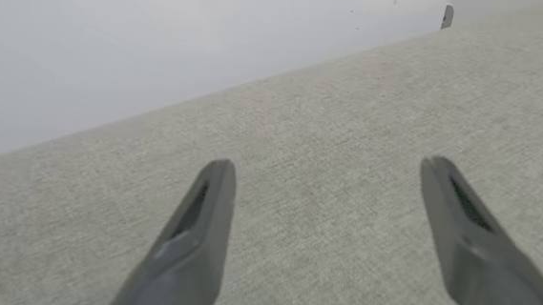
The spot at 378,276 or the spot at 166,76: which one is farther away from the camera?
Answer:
spot at 166,76
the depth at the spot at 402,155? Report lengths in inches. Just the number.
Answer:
8.1
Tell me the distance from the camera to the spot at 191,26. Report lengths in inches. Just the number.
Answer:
15.1
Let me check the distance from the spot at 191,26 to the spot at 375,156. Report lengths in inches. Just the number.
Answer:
9.3
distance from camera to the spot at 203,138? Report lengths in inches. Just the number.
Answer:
8.7
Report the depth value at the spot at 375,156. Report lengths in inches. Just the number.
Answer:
8.1
